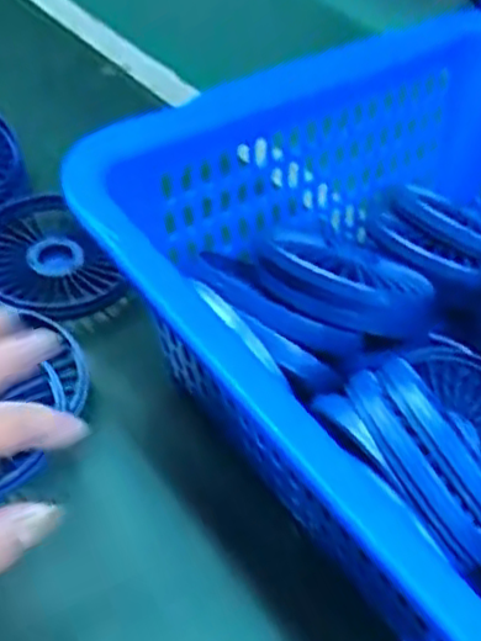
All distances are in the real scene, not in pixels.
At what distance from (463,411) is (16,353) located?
0.693 ft

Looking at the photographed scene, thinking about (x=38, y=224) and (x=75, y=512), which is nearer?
(x=75, y=512)

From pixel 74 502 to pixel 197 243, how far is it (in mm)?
138

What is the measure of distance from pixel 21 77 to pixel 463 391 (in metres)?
0.385

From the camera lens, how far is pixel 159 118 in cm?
35.2

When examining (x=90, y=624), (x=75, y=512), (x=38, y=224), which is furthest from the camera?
(x=38, y=224)

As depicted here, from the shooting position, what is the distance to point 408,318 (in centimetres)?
37.6

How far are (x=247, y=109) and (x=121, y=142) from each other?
6.6 centimetres

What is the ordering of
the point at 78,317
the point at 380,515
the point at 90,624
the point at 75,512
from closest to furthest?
the point at 380,515 < the point at 90,624 < the point at 75,512 < the point at 78,317

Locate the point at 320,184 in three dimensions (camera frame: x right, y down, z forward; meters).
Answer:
(0.042, -0.071, 0.429)

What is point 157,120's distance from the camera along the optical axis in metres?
0.351

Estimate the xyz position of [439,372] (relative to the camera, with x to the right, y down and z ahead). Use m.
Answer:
(0.096, 0.025, 0.378)

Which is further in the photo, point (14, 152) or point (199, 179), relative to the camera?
point (14, 152)

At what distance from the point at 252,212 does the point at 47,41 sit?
247 mm

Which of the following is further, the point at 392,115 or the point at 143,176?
the point at 392,115

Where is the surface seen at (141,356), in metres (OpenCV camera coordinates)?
(-0.052, 0.019, 0.410)

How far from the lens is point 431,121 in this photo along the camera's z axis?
0.463 m

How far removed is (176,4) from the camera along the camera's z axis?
1.510m

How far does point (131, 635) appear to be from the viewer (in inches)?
12.55

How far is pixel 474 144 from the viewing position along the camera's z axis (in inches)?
19.09

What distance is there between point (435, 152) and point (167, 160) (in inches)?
7.62

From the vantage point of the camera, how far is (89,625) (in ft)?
1.047

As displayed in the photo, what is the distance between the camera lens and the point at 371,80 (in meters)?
0.419
